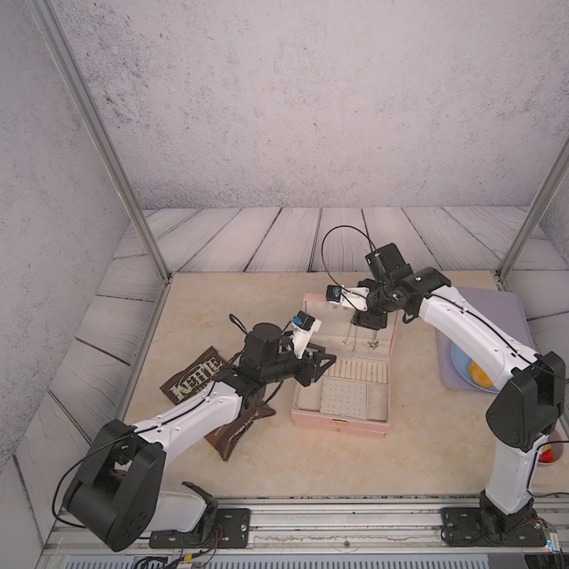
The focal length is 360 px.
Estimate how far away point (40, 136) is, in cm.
71.5
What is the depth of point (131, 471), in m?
0.424
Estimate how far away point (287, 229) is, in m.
1.137
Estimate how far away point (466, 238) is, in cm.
116.3
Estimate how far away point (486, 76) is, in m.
0.818
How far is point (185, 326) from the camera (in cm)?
110.5
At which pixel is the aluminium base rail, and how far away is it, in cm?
(279, 528), 75.7 cm
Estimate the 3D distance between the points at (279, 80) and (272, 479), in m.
0.915
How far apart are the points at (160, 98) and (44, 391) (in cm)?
69.6
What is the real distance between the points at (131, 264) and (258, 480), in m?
0.710
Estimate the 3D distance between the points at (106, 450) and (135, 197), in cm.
81.0
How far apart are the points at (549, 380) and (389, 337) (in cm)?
42.4
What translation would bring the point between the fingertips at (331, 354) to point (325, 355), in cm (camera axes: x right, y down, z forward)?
-1.5, -0.7, -5.4
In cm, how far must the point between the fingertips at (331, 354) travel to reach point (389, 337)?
17.2
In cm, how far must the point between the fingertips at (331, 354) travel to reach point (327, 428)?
19.7
